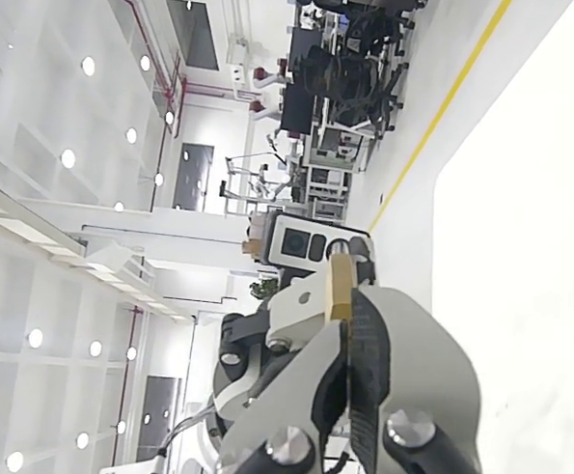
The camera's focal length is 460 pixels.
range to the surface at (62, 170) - 4.797 m
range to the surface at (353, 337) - 0.117 m
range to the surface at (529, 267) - 0.403 m
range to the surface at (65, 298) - 4.992 m
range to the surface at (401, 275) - 3.471 m
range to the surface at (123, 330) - 6.241 m
